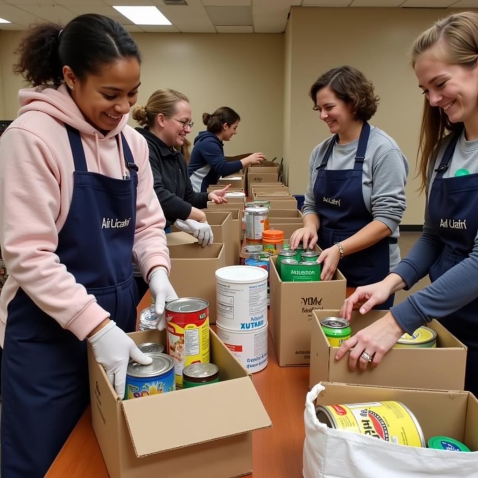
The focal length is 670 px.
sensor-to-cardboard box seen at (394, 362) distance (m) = 1.6
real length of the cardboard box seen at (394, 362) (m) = 0.4
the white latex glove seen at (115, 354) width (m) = 0.1
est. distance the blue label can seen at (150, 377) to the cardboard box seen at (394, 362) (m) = 0.6
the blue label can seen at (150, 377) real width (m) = 0.1
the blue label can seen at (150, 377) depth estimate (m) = 1.4
